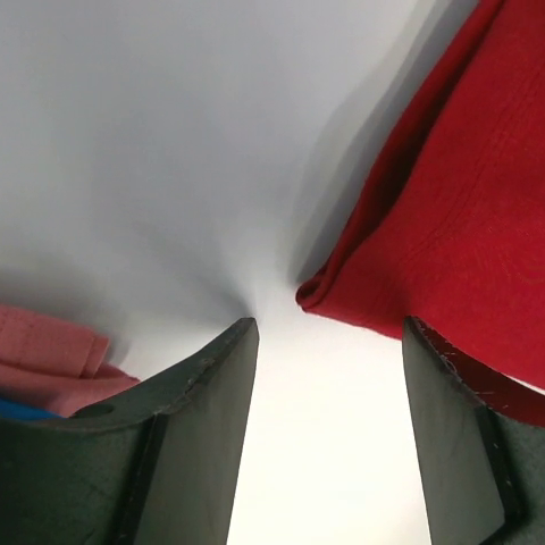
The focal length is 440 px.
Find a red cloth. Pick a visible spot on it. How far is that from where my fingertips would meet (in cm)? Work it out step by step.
Where the fingertips would meet: at (326, 325), depth: about 14.9 cm
Red cloth: at (38, 360), depth: about 11.7 cm
Ahead = object depth - fingertip depth = 11.7 - 14.9 = -3.2 cm
Right of the fingertips: about -7.7 cm
Down from the fingertips: about 0.6 cm
Total distance = sqrt(ahead^2 + right^2 + down^2) = sqrt((-3.2)^2 + (-7.7)^2 + 0.6^2) = 8.4 cm
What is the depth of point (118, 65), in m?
0.099
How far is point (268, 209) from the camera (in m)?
0.130
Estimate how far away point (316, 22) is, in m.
0.108
